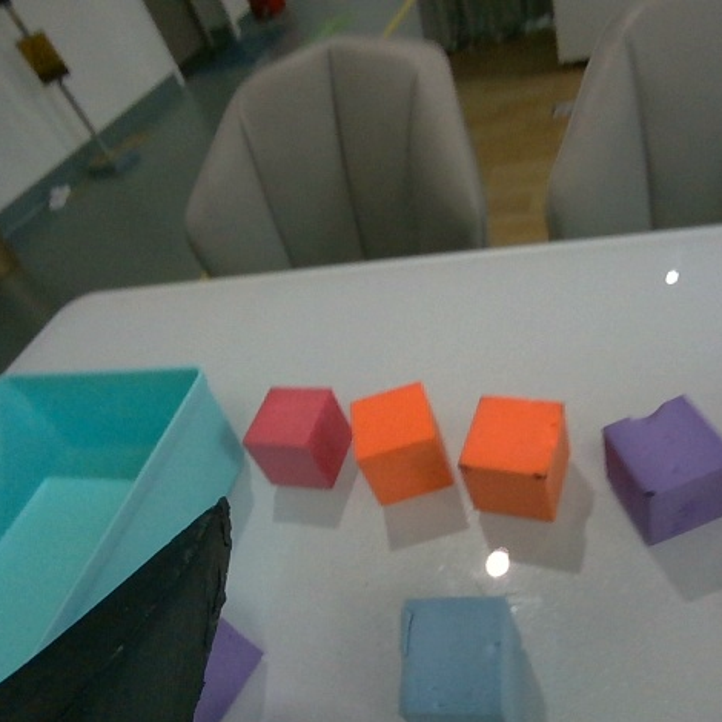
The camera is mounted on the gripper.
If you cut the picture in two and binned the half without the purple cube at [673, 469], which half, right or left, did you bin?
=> Left
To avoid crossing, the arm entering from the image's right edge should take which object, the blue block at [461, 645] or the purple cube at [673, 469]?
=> The purple cube
